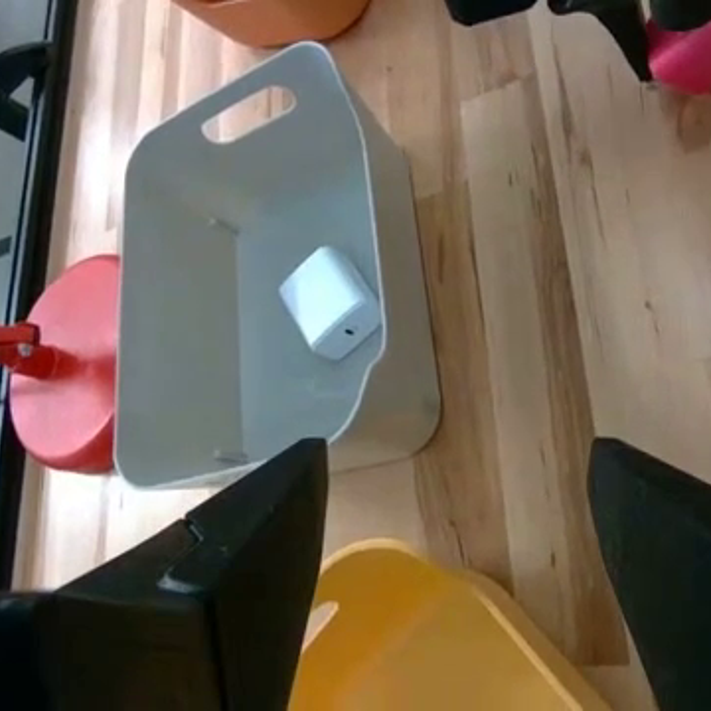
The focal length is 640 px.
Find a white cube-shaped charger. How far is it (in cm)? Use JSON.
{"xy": [326, 303], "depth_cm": 32.6}
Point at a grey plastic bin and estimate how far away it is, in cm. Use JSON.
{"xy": [172, 236], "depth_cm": 36.3}
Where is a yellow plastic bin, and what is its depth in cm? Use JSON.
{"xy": [409, 632], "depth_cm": 28.4}
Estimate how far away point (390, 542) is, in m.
0.215
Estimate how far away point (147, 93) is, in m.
0.507
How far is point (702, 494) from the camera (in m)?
0.082
